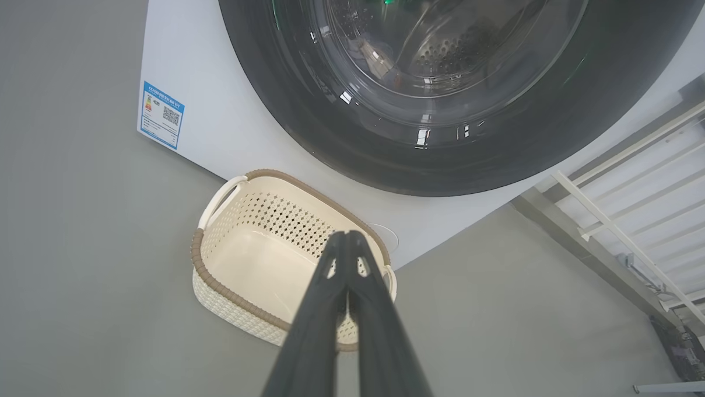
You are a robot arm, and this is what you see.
With point (467, 216) set to zero depth, point (549, 310) sits at 46.3 centimetres.
With point (266, 174) set to zero depth, point (568, 263) sits at 82.6 centimetres.
With point (269, 7) set to zero depth, point (114, 225) sits at 11.4 centimetres.
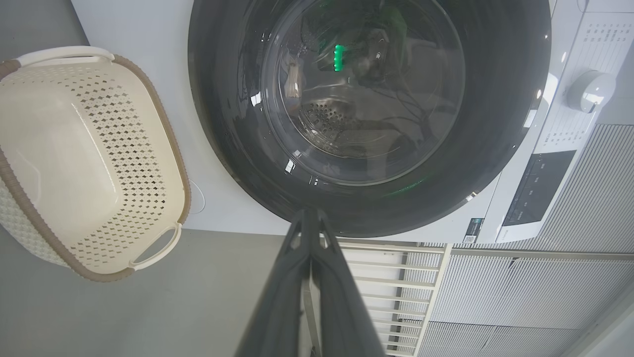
With point (495, 155) set to zero depth, point (150, 52) sits at 4.8 centimetres.
